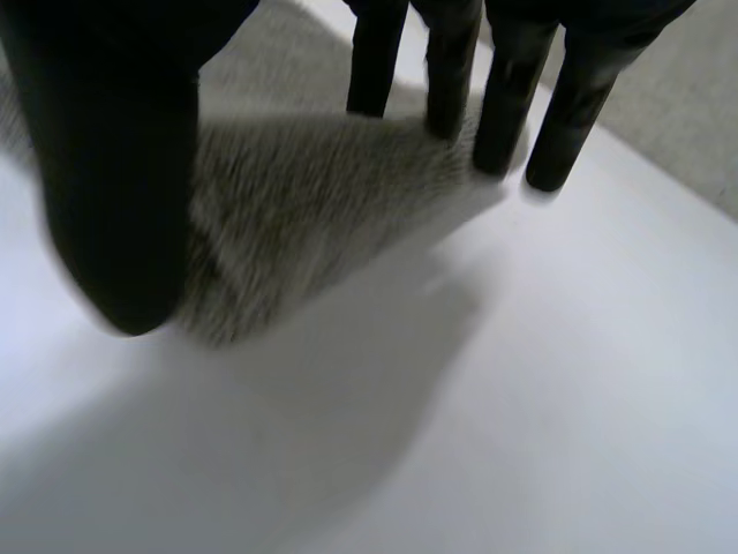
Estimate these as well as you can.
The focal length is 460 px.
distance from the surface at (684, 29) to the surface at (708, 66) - 1.9 in
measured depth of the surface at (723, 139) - 20.0 in
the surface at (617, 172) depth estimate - 18.5 in
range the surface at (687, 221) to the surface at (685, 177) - 4.8 in
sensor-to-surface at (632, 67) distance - 20.9 in
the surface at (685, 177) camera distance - 21.3 in
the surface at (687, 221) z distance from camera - 17.9 in
